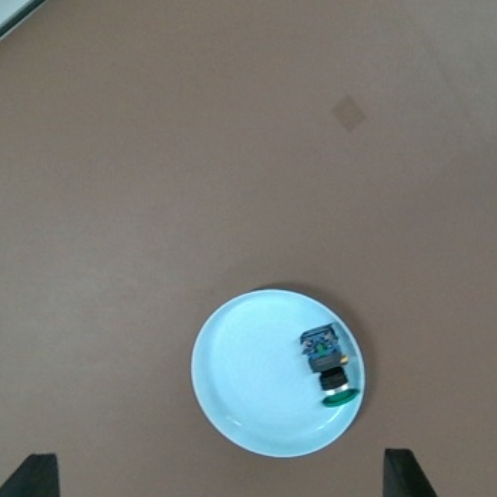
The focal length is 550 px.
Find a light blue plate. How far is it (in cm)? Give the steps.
Position in the image: (256, 385)
Edges: (216, 311), (339, 434)
Apparent size = √((339 - 216)² + (434 - 311)²) = 174 px
Actual size ≈ 18.3 cm
Depth = focal length · actual size / apparent size = 550 · 18.3 / 174 = 57.8 cm
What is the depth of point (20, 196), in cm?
62.3
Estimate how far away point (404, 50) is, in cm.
51.9
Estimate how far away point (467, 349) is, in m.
0.547
